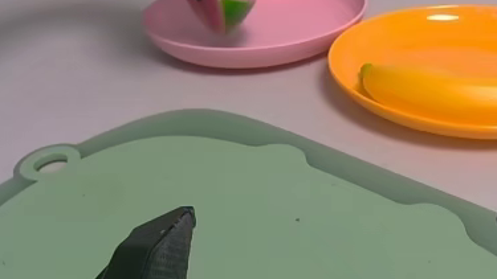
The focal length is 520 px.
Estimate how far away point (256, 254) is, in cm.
24.9
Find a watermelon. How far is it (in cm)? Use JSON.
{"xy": [225, 3], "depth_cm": 38.7}
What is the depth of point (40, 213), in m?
0.28
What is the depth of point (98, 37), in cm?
48.7
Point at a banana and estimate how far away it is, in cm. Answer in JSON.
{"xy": [420, 91], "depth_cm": 31.6}
